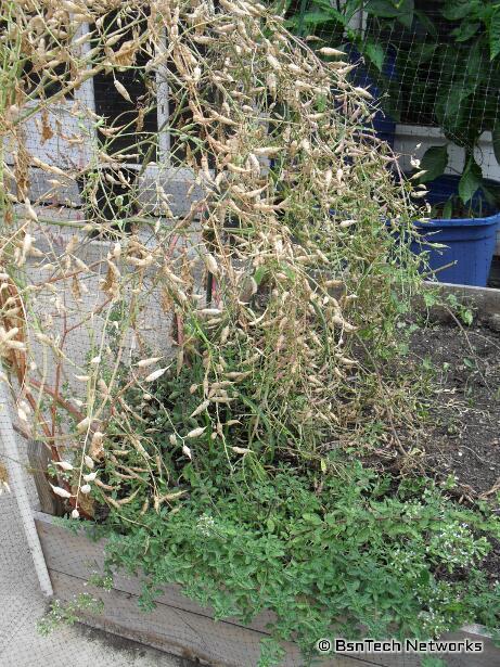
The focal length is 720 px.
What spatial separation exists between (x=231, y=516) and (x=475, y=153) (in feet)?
11.3

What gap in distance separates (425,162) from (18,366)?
3.06 m

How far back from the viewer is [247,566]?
1.88 m

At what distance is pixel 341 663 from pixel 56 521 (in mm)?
918

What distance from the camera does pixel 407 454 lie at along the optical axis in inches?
89.4

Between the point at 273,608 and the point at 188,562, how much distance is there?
255 mm

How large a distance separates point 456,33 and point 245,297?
6.96 feet

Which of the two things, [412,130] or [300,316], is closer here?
[300,316]

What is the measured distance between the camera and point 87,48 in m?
4.79

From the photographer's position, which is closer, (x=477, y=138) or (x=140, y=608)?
(x=140, y=608)

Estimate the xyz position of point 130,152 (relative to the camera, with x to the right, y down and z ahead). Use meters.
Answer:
(-0.79, -1.20, 4.81)

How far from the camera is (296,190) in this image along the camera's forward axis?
6.93 feet

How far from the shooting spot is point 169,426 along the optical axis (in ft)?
7.93

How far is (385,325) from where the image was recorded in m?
2.54

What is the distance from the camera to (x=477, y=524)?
6.08ft

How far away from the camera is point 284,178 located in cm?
215

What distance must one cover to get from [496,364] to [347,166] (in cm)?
115

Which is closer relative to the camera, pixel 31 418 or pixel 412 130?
pixel 31 418

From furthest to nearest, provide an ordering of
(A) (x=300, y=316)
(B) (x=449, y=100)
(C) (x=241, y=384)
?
1. (B) (x=449, y=100)
2. (C) (x=241, y=384)
3. (A) (x=300, y=316)

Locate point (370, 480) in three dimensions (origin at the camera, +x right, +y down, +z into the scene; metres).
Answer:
(0.38, 0.47, 2.31)

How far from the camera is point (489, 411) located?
103 inches

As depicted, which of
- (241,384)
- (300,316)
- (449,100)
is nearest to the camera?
(300,316)

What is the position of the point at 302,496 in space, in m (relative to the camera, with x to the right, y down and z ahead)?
(0.15, 0.47, 2.10)
